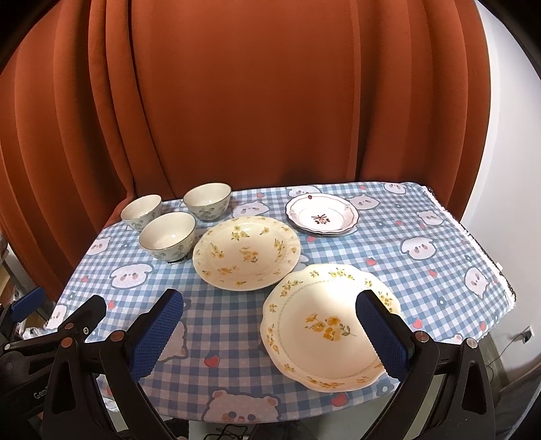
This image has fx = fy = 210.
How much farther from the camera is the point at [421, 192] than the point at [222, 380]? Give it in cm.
I'd say 37.6 cm.
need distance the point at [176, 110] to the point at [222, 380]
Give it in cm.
~60.3 cm
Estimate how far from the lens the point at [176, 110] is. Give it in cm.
That's 45.0 cm.
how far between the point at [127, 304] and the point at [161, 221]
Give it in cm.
About 19.7 cm, straight-line.
